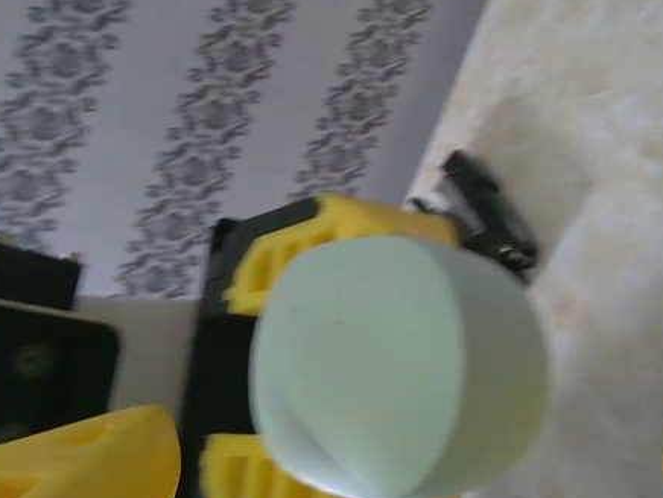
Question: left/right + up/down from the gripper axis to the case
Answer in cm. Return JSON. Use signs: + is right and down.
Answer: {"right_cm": -0.5, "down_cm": -1.4}

